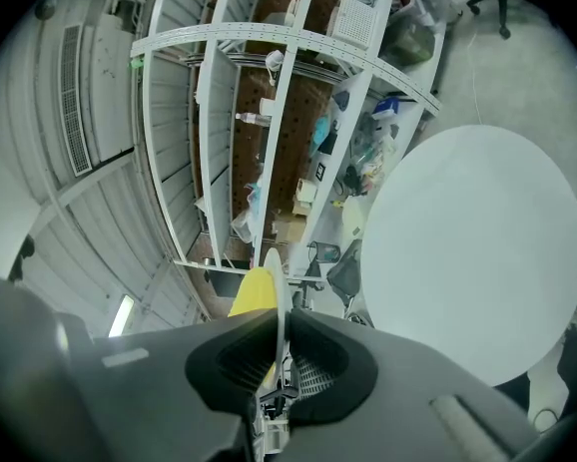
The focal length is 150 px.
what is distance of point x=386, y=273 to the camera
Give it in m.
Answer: Maybe 0.336 m.
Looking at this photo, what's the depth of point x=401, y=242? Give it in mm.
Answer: The depth is 306 mm.
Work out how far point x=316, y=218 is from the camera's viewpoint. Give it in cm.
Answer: I'd estimate 115.1 cm.
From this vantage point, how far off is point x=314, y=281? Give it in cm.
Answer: 213.3 cm or so.
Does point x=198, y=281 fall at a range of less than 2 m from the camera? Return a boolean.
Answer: False
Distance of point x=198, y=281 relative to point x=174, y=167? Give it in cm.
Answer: I'd say 269.6 cm.
